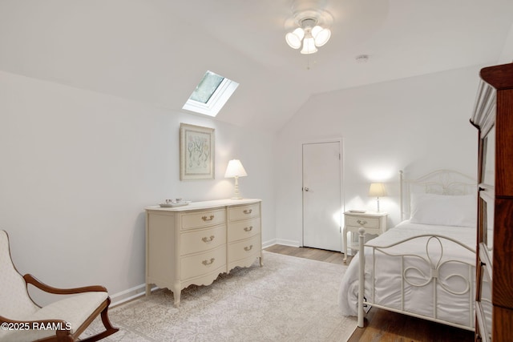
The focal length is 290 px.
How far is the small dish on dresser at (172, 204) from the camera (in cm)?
309.0
